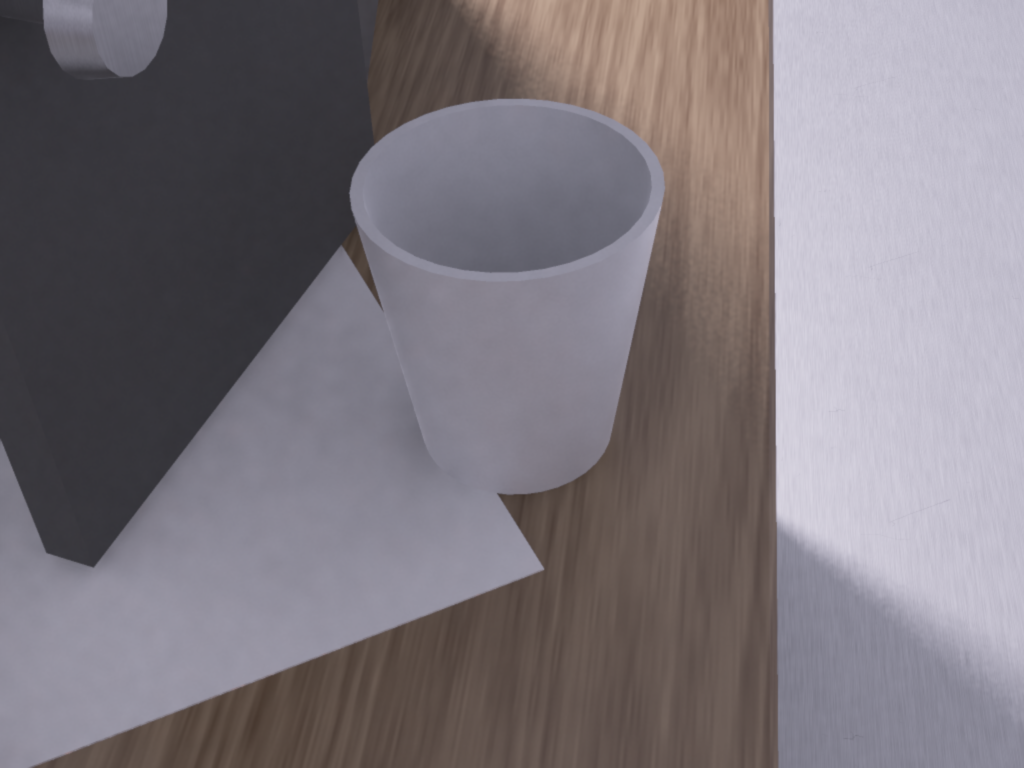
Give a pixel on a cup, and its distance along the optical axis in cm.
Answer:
[511, 337], 31.5 cm

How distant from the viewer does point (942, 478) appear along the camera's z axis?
4.234ft

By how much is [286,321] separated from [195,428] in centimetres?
5.3

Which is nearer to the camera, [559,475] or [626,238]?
[626,238]

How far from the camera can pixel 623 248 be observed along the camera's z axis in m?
0.307

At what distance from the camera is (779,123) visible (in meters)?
1.731

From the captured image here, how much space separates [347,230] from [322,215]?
0.020m

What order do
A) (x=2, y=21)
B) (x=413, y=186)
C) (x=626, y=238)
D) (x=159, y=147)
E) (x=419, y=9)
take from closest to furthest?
(x=2, y=21)
(x=626, y=238)
(x=159, y=147)
(x=413, y=186)
(x=419, y=9)

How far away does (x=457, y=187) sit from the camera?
1.185ft

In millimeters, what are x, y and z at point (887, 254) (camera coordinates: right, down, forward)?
(411, -142, 1535)

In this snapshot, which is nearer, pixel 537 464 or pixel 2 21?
pixel 2 21

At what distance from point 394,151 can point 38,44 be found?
0.091m

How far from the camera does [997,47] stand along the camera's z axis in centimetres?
184.6

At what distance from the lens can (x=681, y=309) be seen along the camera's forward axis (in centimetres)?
41.5

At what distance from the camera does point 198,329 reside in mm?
367

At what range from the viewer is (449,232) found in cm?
36.7

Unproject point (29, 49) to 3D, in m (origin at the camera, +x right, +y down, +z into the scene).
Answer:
(-0.096, -0.067, 0.279)

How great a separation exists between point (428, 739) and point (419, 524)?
63mm
